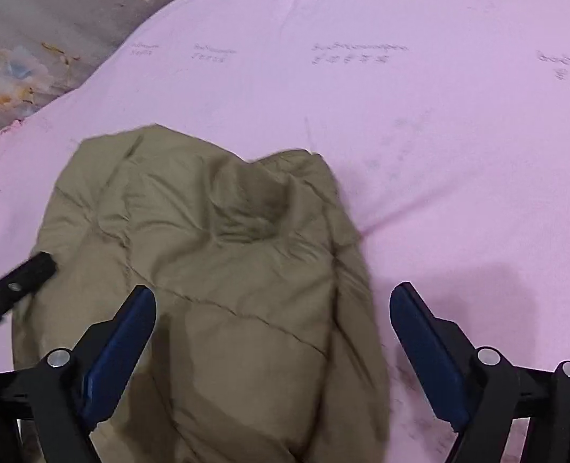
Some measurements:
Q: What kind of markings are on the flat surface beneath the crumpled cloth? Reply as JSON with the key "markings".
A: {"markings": "small, scattered purple marks"}
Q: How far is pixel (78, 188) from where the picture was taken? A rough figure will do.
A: About 8 inches.
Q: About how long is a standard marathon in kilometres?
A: About 42.2 kilometres
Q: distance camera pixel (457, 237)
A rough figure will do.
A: About 6 inches.
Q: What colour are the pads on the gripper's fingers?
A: Dark navy blue
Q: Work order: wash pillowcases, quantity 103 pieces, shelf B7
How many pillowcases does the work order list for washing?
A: The work order lists 103 pillowcases for washing.
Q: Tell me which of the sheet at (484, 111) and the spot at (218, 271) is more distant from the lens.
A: The sheet.
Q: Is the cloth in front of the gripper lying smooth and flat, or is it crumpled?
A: The cloth is crumpled, with folds and creases.
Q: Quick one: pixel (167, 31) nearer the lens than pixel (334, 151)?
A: No.
